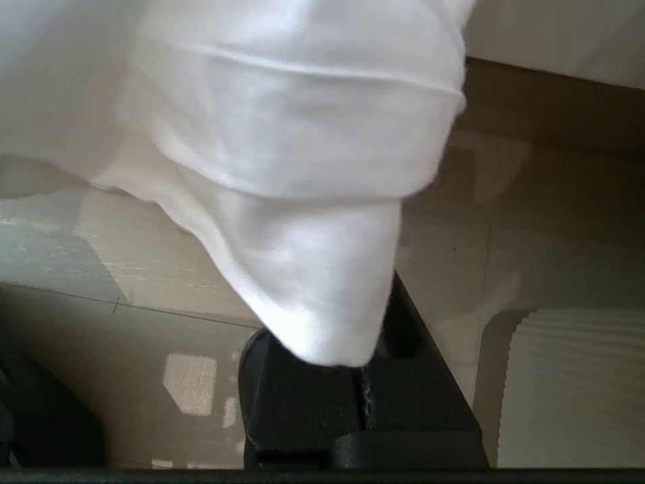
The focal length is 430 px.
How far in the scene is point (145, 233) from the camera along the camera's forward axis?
0.63 meters

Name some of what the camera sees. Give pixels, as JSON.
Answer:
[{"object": "duvet", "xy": [316, 296]}]

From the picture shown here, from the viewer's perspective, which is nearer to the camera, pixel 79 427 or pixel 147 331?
pixel 79 427

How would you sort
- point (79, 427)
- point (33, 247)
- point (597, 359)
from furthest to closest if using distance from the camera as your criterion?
1. point (33, 247)
2. point (79, 427)
3. point (597, 359)

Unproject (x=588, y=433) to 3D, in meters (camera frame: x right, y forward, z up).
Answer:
(0.224, 0.378, -0.162)

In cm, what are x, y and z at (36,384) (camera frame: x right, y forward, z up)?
(-29.1, 43.1, -14.4)

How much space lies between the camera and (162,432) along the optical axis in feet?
2.00

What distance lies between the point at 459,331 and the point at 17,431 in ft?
1.81

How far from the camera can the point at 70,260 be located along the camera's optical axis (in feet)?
2.04

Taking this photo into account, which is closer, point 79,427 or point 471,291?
point 79,427

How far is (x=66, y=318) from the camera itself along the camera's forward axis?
0.62 m

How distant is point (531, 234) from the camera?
682 mm

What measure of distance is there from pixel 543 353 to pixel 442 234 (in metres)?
0.24

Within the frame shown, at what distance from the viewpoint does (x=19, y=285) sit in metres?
0.62

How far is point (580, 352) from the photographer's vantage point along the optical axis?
41.4 centimetres

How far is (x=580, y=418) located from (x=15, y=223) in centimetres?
73.6

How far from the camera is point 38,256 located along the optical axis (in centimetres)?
62.0

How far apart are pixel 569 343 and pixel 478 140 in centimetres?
35.8
